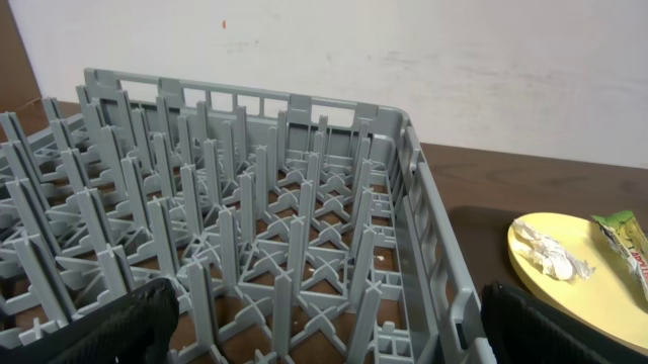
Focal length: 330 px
Query: Tell me the distance between the camera and the spot at 289,145. Measure in inches. Answer in a sentence.
Result: It's roughly 19 inches from the lens.
Query: Give me the depth of the spot at 450,88. Measure in inches. Answer in a sentence.
Result: It's roughly 22 inches from the lens.
Query: Which is at a greater distance from the camera, the spot at 152,83 or the spot at 536,312? Answer in a sentence.
Result: It would be the spot at 152,83.
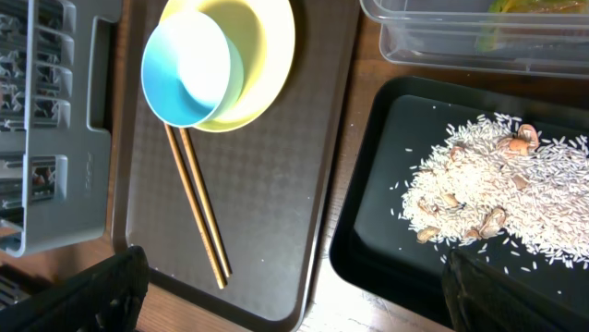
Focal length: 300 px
Query: Tell me the distance between the camera and the spot at 370,128. Measure in inches. Answer in a sentence.
Result: It's roughly 10 inches from the lens.
Query: Give me the depth of the spot at 274,196. Measure in inches. Answer in a sentence.
Result: It's roughly 13 inches from the lens.
Query: Which is at a greater distance from the camera, the spot at 126,203 or the spot at 462,263? Answer in a sentence.
Result: It would be the spot at 126,203.
